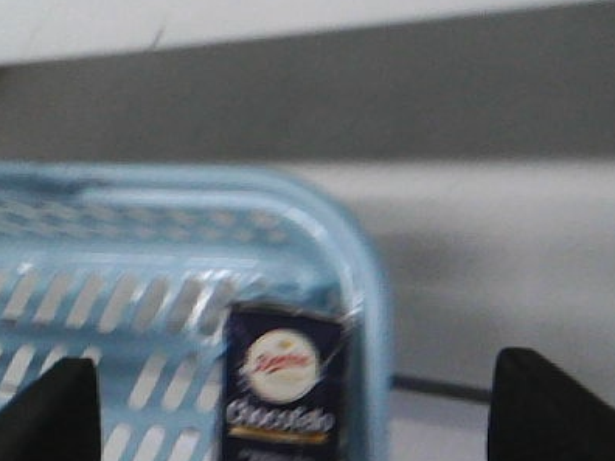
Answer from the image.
Point column 368, row 165 is at a depth of 48.2 centimetres.
A string stretched from point column 90, row 370 to point column 516, row 182 would measure 35.1 centimetres.
Between point column 368, row 165 and point column 353, row 289, the distance is 23.7 centimetres.
With point column 353, row 289 set to zero depth, point column 516, row 182 sits at 17.5 centimetres.
The z-distance from the camera to point column 90, row 370 is 11.5 centimetres.
The camera sees point column 606, row 213 at a depth of 39.8 centimetres.
For point column 367, row 371 versus point column 530, row 253, closer to the camera is point column 367, row 371.
